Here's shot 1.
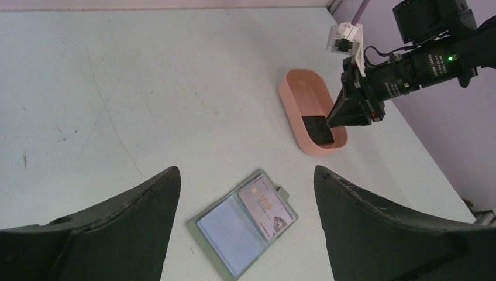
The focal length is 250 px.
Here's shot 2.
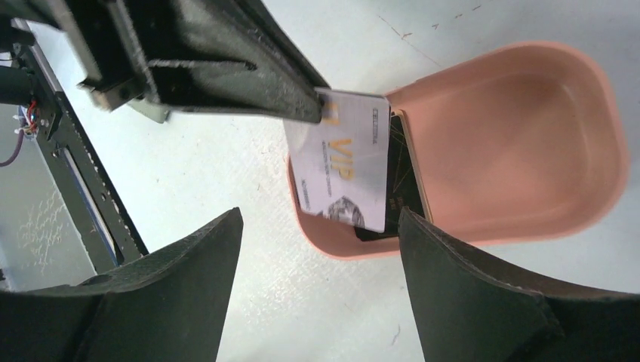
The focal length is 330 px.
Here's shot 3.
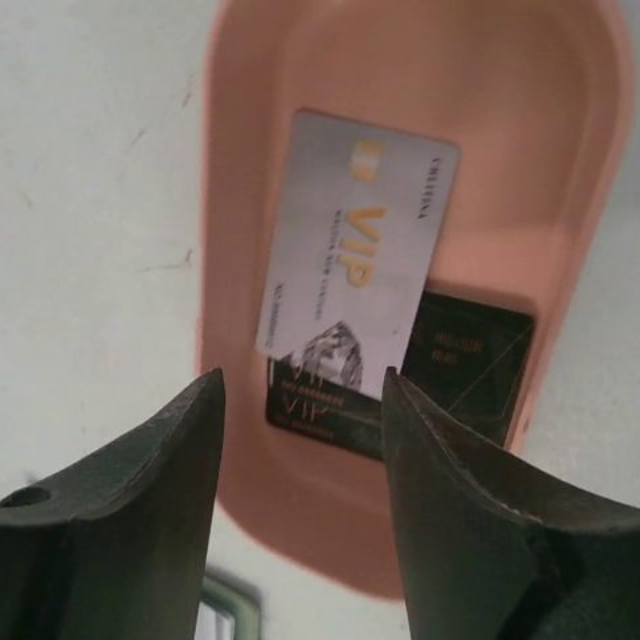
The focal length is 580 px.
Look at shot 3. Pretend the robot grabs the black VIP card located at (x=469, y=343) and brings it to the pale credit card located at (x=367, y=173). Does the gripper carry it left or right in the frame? left
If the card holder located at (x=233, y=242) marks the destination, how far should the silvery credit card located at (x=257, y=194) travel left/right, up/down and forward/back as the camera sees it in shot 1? left: 38 mm, down: 62 mm, back: 42 mm
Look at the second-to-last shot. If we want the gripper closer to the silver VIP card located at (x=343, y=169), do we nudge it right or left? right
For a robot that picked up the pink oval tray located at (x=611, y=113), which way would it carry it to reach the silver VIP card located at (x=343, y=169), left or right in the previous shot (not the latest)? left
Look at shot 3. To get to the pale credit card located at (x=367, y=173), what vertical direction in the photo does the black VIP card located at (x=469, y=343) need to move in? up
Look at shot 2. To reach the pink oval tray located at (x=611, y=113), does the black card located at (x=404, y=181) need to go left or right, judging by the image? right
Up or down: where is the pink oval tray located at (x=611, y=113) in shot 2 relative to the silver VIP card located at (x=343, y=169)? up
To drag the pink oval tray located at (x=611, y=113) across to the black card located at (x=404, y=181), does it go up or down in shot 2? down
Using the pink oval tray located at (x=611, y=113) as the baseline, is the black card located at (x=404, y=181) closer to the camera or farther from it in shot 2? farther
